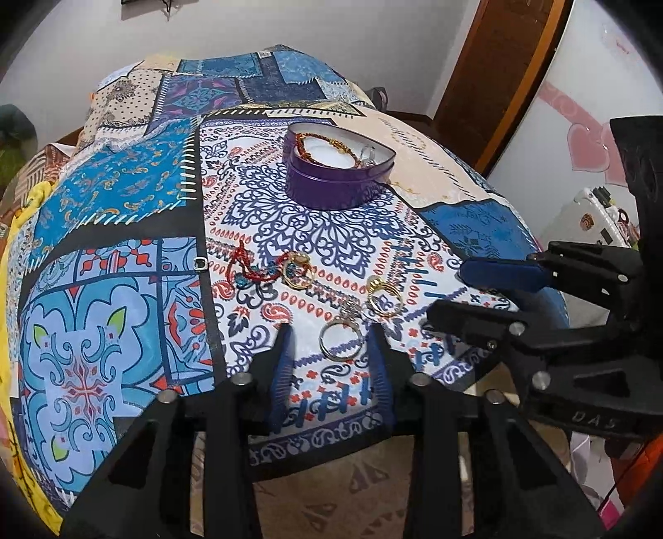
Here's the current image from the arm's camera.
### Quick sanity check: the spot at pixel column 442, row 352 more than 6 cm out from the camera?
yes

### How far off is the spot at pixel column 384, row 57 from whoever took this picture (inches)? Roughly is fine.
50 in

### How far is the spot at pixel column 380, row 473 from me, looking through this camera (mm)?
73 mm

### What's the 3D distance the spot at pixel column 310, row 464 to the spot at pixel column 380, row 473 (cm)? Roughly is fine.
3 cm

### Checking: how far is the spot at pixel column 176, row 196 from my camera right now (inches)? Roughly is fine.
7 in

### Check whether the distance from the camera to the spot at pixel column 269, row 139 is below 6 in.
no

